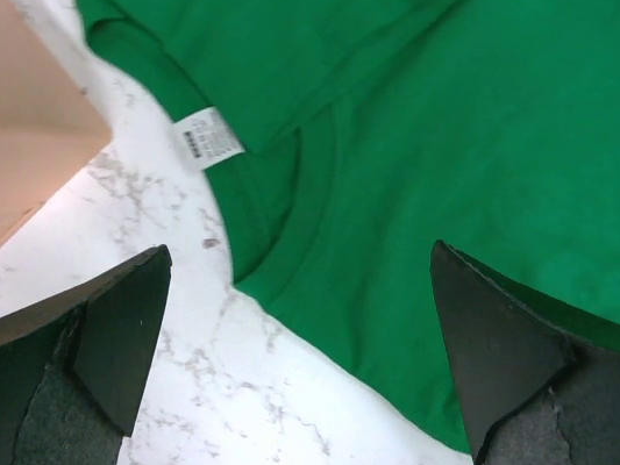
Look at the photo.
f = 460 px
- Compared with the white care label, is the gripper farther left? Return a boolean.
- false
- moving the gripper 0.089 m forward: do the fingertips end up past the cloth seen at (425, 80)? Return a boolean.
- false
- gripper needs to line up with the cloth seen at (425, 80) — move left or right?
- right
